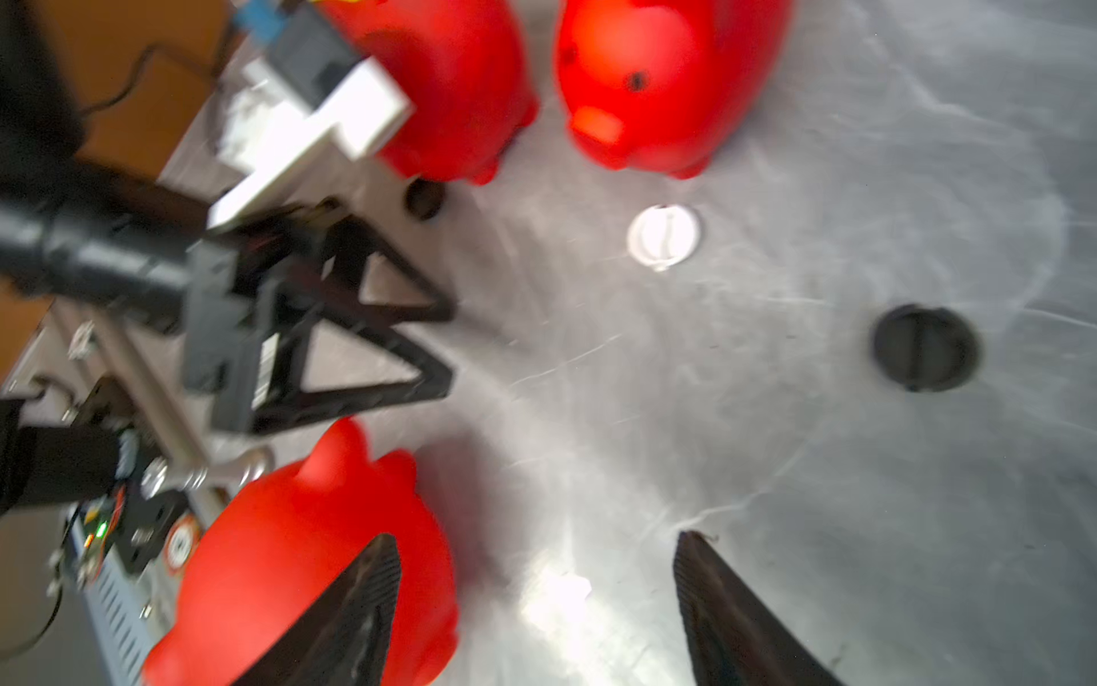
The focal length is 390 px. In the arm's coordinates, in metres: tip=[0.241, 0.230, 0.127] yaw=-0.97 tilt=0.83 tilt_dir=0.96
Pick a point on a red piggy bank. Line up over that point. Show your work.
Red piggy bank: at (664, 67)
Where the gripper would land: (619, 507)
Error right in the image ≈ 0.042 m
Error up in the image ≈ 0.162 m
Image right, in the arm's axes = (cos(yaw), sin(yaw)) = (cos(-0.97), sin(-0.97)) = (0.565, -0.825)
Image up, in the arm's axes = (-sin(yaw), cos(yaw)) = (0.825, 0.565)
Move = error right × image right + error up × image up = 0.042 × (0.565, -0.825) + 0.162 × (0.825, 0.565) = (0.157, 0.057) m
Target = tip + move = (0.241, 0.230) + (0.157, 0.057) = (0.398, 0.287) m
Distance to move = √(0.157² + 0.057²) = 0.167 m
Lined up already (within 0.02 m)? 0.167 ≥ 0.02, so no
